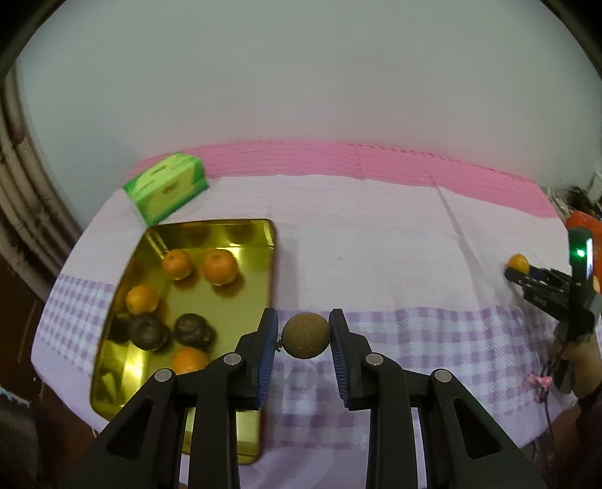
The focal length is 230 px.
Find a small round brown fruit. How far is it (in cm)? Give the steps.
Position in the image: (306, 336)
Edges: (300, 359), (312, 312)
Size in the image = √((312 - 300)² + (359 - 312)²) = 49 px
Actual size ≈ 2.4 cm
Distance from the camera = focal length × actual size / size in the image = 230 × 2.4 / 49 = 11.3 cm
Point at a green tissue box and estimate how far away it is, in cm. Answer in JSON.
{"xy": [167, 185], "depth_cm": 30.7}
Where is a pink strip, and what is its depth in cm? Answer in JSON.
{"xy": [339, 158], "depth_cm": 42.5}
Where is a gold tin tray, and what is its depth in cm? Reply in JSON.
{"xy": [263, 233], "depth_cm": 26.4}
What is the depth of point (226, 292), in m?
0.246
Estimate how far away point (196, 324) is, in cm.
19.9
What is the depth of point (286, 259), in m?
0.274
